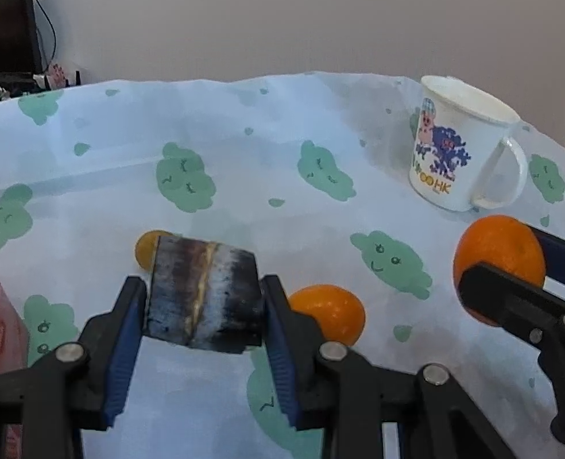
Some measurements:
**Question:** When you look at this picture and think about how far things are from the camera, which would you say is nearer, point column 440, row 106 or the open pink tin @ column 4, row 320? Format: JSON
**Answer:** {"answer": "open pink tin @ column 4, row 320"}

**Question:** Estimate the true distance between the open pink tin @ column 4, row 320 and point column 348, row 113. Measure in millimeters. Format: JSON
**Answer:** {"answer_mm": 327}

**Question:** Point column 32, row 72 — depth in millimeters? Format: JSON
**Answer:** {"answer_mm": 1174}

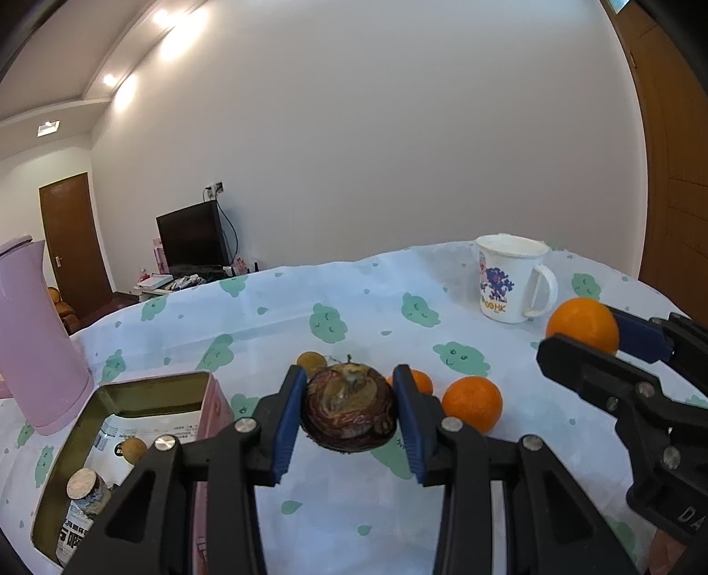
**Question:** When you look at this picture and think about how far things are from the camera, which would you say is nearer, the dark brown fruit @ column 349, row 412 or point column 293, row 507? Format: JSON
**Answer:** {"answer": "dark brown fruit @ column 349, row 412"}

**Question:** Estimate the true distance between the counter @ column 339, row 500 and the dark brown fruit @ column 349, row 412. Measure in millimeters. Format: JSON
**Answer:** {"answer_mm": 99}

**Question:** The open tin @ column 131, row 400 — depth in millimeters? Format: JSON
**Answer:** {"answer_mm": 187}

